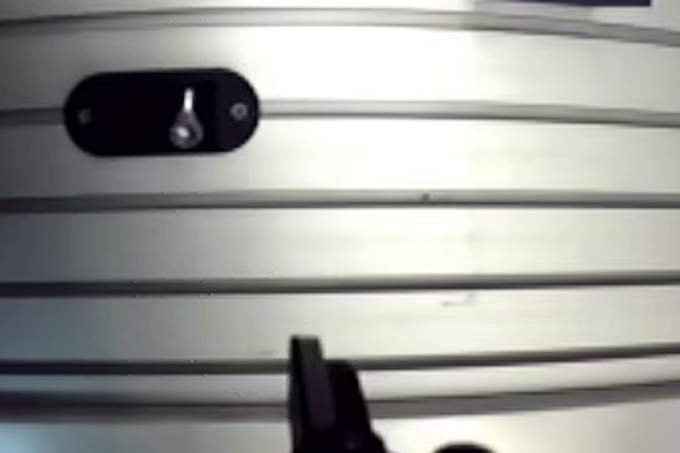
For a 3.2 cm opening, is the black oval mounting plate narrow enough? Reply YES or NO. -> NO
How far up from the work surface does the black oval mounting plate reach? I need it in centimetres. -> 5.3
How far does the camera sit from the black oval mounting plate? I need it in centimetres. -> 39.8
